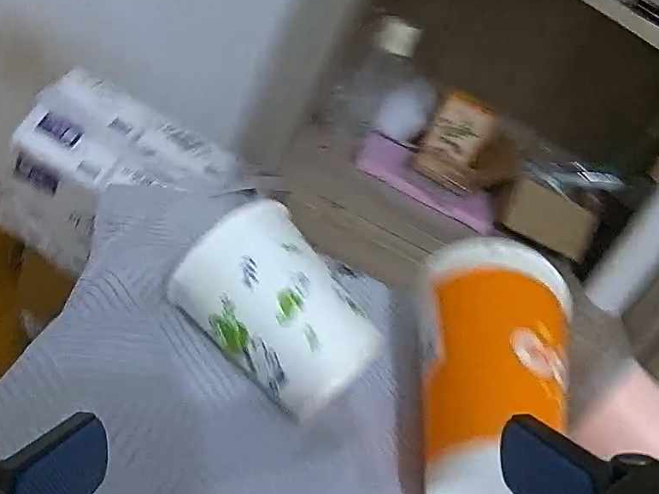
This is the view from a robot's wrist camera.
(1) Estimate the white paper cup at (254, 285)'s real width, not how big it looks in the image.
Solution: about 6.0 cm
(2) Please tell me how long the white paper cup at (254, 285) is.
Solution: about 9.0 cm
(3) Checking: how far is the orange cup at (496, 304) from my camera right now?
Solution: about 30.7 cm
